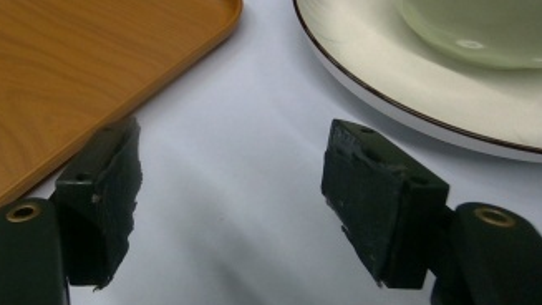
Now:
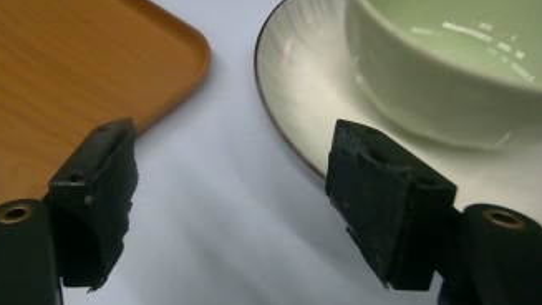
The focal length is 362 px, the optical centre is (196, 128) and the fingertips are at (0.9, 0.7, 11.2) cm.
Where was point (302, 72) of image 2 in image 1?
[337, 13]
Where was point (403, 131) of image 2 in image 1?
[454, 61]
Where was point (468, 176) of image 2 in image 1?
[525, 100]
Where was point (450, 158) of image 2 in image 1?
[505, 83]
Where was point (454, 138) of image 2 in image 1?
[512, 58]
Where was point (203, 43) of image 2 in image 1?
out of view
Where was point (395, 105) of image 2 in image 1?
[448, 30]
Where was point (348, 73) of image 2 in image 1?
[390, 9]
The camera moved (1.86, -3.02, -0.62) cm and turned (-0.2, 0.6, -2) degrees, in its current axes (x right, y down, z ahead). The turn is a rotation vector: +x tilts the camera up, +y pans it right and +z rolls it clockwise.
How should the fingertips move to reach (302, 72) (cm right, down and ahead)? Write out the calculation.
Same point in image 1: (337, 13)
Lens distortion: small
With the camera's turn undone = (337, 13) rotated by (0.2, -0.6, 2) degrees = (337, 17)
Parallax in y = 17 - 72 = -55 px
Pixels from centre = 17 - 128 = -111 px
Depth = (focal length × move down - pixels from centre × move ahead) / parallax = (362 × (-3.02) - (-111) × (-0.62)) / (-55) = (-1093.24 - 68.82) / (-55) = -1162.06 / (-55) = 21.1 cm
Right of the camera = (x - centre x) × depth / focal length = (302 - 196) × 21.1 / 362 = 6.2 cm
Down from the camera = (y - centre y) × depth / focal length = (72 - 128) × 21.1 / 362 = -3.3 cm
Offset = (right, down, depth) - fingertips = (6.2, -3.3, 21.1) - (0.9, 0.7, 11.2) = (5.3, -4.0, 9.9) cm
Between the fingers? no
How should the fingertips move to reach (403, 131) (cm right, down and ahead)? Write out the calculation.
Same point in image 1: (454, 61)
Lens distortion: small
With the camera's turn undone = (454, 61) rotated by (0.2, -0.6, 2) degrees = (451, 69)
Parallax in y = 69 - 131 = -62 px
Pixels from centre = 69 - 128 = -59 px
Depth = (focal length × move down - pixels from centre × move ahead) / parallax = (362 × (-3.02) - (-59) × (-0.62)) / (-62) = (-1093.24 - 36.58) / (-62) = -1129.82 / (-62) = 18.2 cm
Right of the camera = (x - centre x) × depth / focal length = (403 - 196) × 18.2 / 362 = 10.4 cm
Down from the camera = (y - centre y) × depth / focal length = (131 - 128) × 18.2 / 362 = 0.2 cm
Offset = (right, down, depth) - fingertips = (10.4, 0.2, 18.2) - (0.9, 0.7, 11.2) = (9.5, -0.5, 7.0) cm
Between the fingers? no
